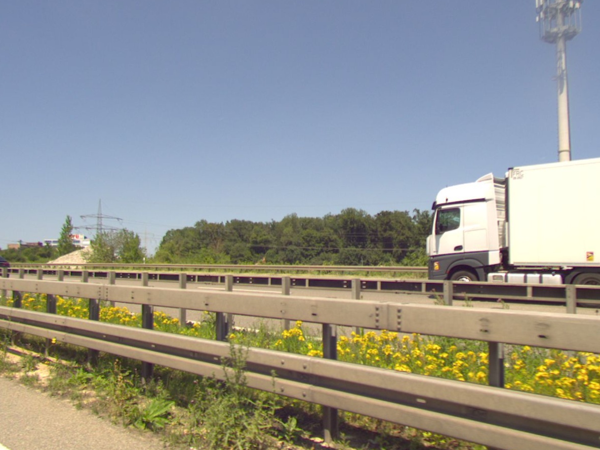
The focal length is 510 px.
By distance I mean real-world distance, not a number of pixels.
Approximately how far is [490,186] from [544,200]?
177cm

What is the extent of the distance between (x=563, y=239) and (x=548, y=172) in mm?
1949

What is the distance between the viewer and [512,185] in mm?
15197

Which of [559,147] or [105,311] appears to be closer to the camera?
[105,311]

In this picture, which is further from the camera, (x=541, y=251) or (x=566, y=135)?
(x=566, y=135)

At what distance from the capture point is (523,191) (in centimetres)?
1495

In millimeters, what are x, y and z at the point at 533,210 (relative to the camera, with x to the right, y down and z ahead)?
(6850, -393, 14723)

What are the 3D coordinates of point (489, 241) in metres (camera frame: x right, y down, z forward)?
(5.90, 0.51, 15.63)

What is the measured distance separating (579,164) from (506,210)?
2.32 meters

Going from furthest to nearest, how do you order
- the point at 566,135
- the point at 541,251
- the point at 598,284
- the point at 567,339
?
1. the point at 566,135
2. the point at 541,251
3. the point at 598,284
4. the point at 567,339

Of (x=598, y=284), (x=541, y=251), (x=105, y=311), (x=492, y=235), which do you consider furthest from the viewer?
(x=492, y=235)

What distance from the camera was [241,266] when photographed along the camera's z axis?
148ft

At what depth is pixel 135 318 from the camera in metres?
9.96

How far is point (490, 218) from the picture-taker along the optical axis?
50.2 ft

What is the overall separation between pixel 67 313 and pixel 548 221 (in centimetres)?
1269

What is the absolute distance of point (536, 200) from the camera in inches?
578

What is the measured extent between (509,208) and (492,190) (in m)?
0.79

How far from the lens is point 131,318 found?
1028 cm

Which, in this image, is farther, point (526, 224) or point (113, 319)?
point (526, 224)

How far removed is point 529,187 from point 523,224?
1.08 metres

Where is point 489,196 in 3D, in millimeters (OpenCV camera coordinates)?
(5917, -852, 15741)

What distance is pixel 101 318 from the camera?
990 centimetres

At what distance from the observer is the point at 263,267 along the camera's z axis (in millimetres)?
38002
